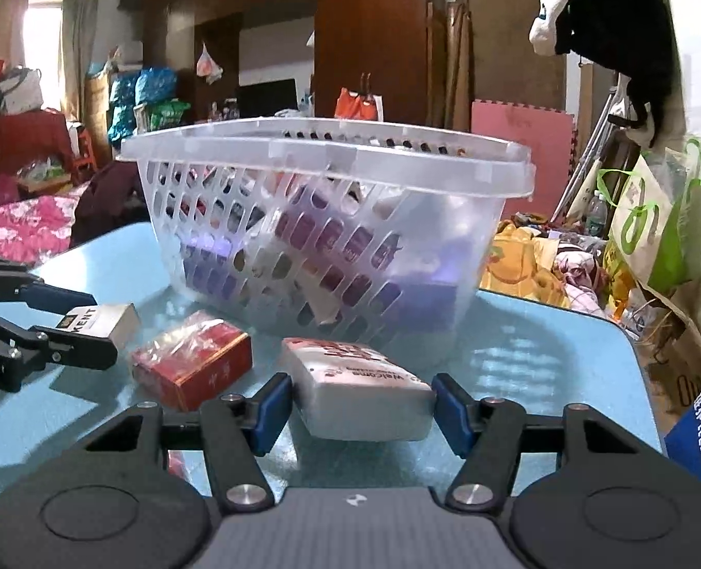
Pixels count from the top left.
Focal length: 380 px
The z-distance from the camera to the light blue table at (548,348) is 24.5cm.
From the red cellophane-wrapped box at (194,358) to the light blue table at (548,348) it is 22.9cm.
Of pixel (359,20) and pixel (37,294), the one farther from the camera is pixel (359,20).
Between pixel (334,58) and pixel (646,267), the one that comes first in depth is pixel (646,267).
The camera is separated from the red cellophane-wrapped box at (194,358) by 19.0cm.
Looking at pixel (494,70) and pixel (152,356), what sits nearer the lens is pixel (152,356).
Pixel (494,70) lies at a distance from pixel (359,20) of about 99.3cm.
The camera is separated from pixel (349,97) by 225.8cm.
